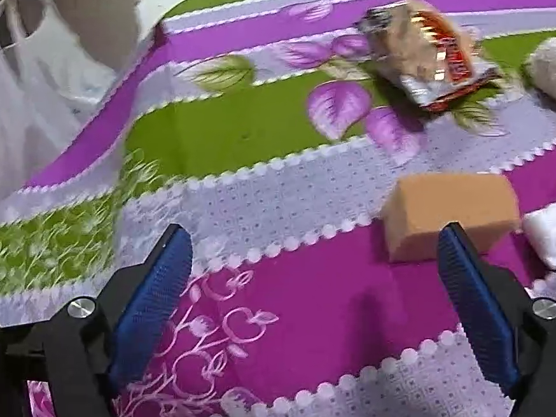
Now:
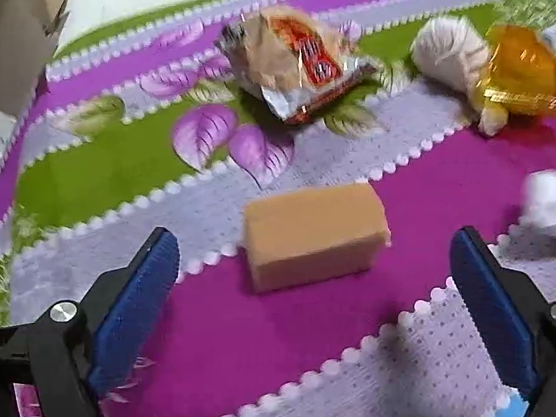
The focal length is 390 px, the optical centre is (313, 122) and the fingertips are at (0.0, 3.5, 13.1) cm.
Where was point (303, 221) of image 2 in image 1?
[453, 201]
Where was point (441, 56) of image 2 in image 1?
out of view
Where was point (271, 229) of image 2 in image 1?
[419, 204]
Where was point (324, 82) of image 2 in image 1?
[459, 78]
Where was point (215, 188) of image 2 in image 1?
[351, 161]
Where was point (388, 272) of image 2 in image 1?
[507, 258]
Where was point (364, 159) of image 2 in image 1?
[485, 155]
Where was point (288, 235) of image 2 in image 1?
[434, 211]
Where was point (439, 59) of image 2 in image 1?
[555, 75]
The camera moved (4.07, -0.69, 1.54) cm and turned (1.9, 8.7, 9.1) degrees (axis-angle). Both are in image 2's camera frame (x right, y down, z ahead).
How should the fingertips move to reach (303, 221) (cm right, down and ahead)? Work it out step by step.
Same point in image 1: (453, 201)
Lens distortion: too large to triangulate
Depth by eye ≈ 14.0 cm
Right of the camera = (x - centre x) · depth / focal length = (303 - 313) · 14.0 / 390 = -0.4 cm
Down from the camera = (y - centre y) · depth / focal length = (221 - 122) · 14.0 / 390 = 3.6 cm
Offset = (right, down, depth) - fingertips = (-0.4, 3.6, 14.0) - (0.0, 3.5, 13.1) = (-0.4, 0.1, 0.9) cm
Is that point where the fingertips would close? maybe
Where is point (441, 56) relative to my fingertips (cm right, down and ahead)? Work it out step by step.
Same point in image 1: out of view, so can't triangulate
Depth by eye ≈ 22.7 cm
Right of the camera ≈ 7.8 cm
Down from the camera ≈ -4.0 cm
Offset = (right, down, depth) - fingertips = (7.8, -4.0, 22.7) - (0.0, 3.5, 13.1) = (7.8, -7.5, 9.6) cm
Is that point where the fingertips would close? no
